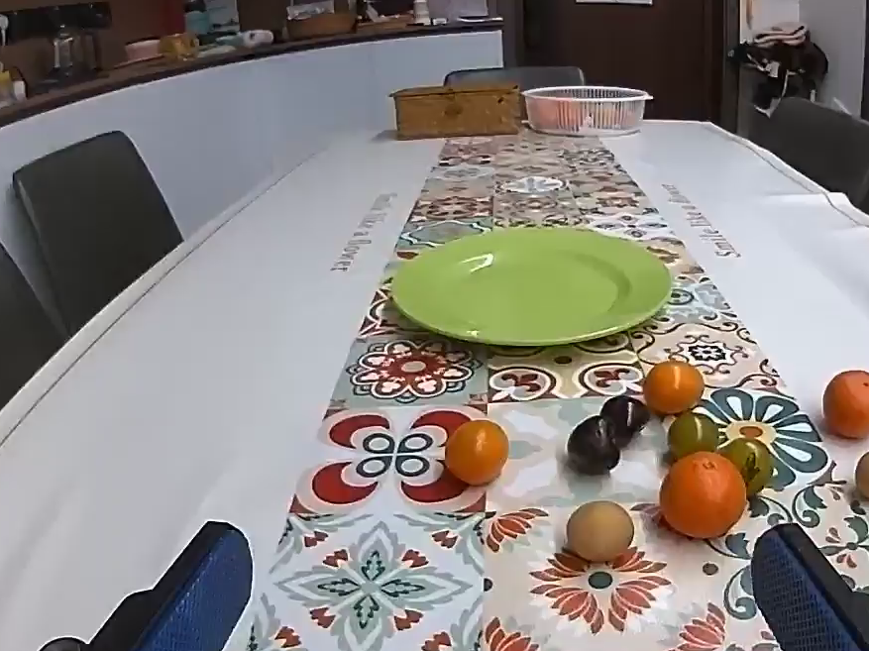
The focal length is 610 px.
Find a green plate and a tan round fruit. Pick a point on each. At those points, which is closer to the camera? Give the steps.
Green plate: pixel (516, 286), depth ≈ 49.3 cm
Tan round fruit: pixel (598, 528), depth ≈ 24.5 cm
Depths: 24.5 < 49.3
Answer: tan round fruit
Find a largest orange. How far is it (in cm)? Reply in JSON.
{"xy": [704, 488], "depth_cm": 24.8}
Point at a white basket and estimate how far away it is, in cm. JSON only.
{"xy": [583, 108], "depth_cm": 110.8}
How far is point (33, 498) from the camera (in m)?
0.286
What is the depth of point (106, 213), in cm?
99.5
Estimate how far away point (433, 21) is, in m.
1.999
